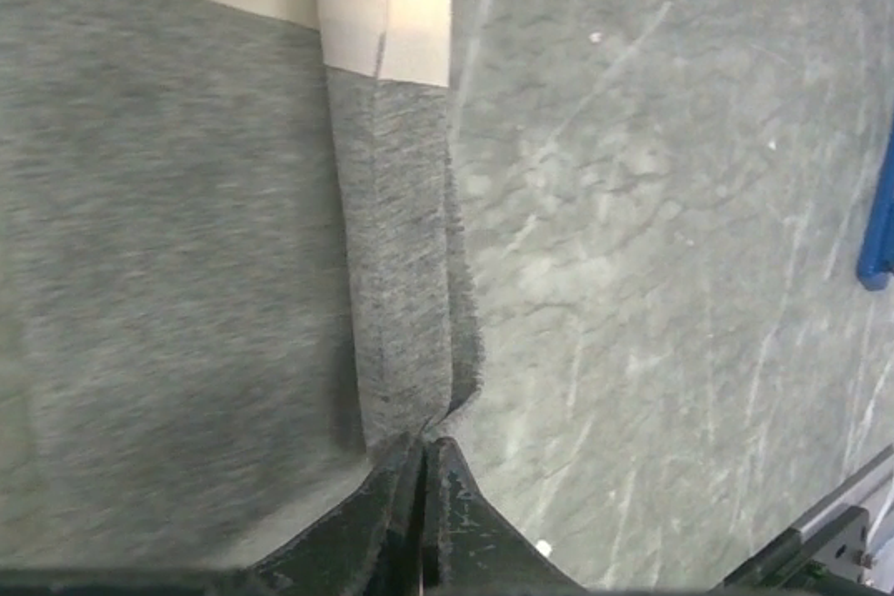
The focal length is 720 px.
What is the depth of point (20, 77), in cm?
13.7
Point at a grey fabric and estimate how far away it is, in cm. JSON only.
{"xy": [162, 137], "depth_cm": 15.6}
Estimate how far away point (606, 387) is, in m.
0.275
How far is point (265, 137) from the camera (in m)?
0.171
